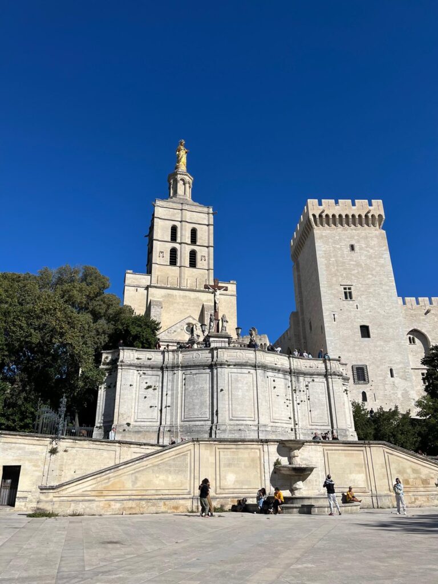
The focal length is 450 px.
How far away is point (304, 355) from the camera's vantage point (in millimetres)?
34594

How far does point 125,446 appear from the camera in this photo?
22.8m

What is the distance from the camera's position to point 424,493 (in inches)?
864

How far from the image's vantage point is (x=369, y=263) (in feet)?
170

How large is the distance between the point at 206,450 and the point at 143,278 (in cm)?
3907

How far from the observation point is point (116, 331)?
39469mm

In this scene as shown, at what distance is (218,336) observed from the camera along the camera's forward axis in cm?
3419

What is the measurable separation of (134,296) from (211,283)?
31.8 feet

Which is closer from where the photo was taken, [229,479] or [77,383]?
[229,479]

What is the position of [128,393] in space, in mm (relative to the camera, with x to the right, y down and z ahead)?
(-5803, 6494, 28984)

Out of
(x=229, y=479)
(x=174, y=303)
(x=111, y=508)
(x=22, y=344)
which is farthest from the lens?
(x=174, y=303)

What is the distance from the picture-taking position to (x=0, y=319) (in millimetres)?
26859

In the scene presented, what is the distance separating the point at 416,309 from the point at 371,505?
119 ft

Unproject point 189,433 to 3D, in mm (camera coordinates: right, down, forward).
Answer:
(-1834, 8680, 27828)

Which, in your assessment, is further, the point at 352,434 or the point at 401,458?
the point at 352,434

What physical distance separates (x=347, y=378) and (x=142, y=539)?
26.9 metres

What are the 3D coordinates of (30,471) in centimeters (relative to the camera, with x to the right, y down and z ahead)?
(-802, 763, 1933)

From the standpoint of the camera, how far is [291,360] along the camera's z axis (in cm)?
3209

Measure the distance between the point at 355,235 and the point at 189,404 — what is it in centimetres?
3350

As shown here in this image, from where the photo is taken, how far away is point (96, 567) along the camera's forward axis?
7102mm

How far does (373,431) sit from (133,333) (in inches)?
836

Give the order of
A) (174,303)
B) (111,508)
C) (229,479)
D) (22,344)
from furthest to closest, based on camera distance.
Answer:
(174,303)
(22,344)
(229,479)
(111,508)

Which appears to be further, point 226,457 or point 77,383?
point 77,383
